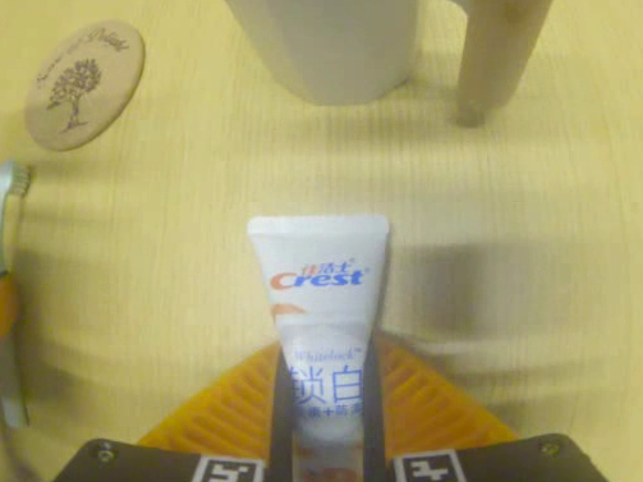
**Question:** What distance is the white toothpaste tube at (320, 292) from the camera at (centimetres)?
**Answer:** The depth is 14.3 centimetres.

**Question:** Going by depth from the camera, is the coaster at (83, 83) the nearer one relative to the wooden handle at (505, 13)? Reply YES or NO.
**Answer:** NO

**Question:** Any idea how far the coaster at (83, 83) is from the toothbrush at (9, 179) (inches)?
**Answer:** Roughly 3.0 inches in a straight line.

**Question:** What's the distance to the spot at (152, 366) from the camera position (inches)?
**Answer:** Approximately 6.8 inches.

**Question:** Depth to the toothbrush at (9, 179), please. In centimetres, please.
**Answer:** 17.6 centimetres.

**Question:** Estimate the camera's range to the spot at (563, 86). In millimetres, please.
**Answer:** I'd say 155 millimetres.

